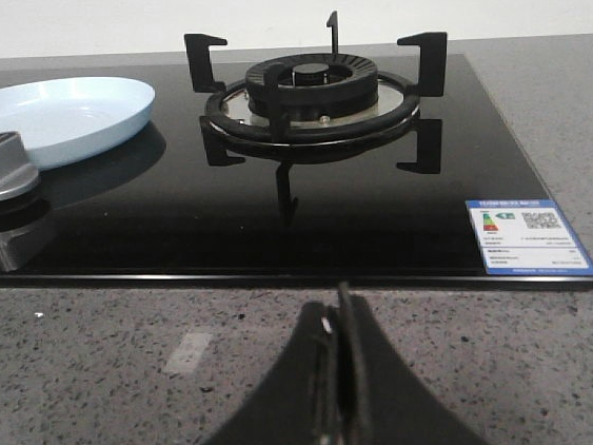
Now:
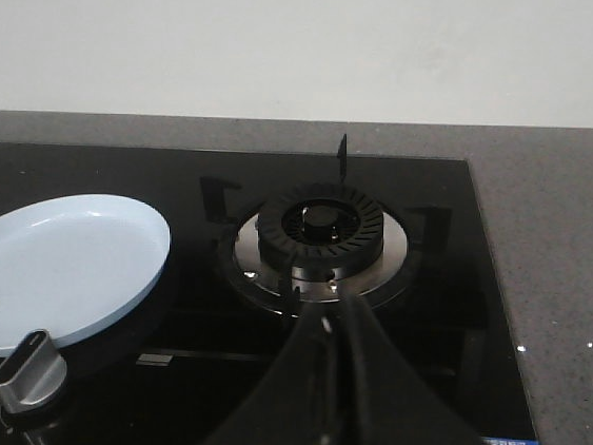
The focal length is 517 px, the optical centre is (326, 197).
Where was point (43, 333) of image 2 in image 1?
[13, 133]
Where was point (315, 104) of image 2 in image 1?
[307, 29]
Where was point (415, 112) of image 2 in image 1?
[408, 30]
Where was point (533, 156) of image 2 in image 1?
[531, 51]
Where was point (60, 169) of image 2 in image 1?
hidden
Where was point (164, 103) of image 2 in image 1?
[156, 38]
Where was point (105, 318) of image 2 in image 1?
[83, 141]
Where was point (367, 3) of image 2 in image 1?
out of view
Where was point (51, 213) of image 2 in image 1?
[34, 94]
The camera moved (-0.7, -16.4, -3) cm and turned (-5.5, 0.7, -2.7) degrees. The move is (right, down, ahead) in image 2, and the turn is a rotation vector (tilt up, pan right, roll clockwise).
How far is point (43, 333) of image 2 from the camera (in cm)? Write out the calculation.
Same point in image 1: (13, 133)
Lens distortion: small
Corrected for the turn = (13, 133) rotated by (5.5, -0.7, 2.7) degrees = (3, 66)
Parallax in y = 66 - 333 = -267 px
Pixels from centre = 66 - 197 = -131 px
Depth = (focal length * move down - pixels from centre * move ahead) / parallax = (517 * (-16.4) - (-131) * (-3)) / (-267) = (-8478.8 - 393) / (-267) = -8871.8 / (-267) = 33.2 cm
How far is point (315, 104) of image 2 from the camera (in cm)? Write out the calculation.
Same point in image 1: (307, 29)
Lens distortion: small
Corrected for the turn = (307, 29) rotated by (5.5, -0.7, 2.7) degrees = (309, -29)
Parallax in y = -29 - 104 = -133 px
Pixels from centre = -29 - 197 = -226 px
Depth = (focal length * move down - pixels from centre * move ahead) / parallax = (517 * (-16.4) - (-226) * (-3)) / (-133) = (-8478.8 - 678) / (-133) = -9156.8 / (-133) = 68.8 cm
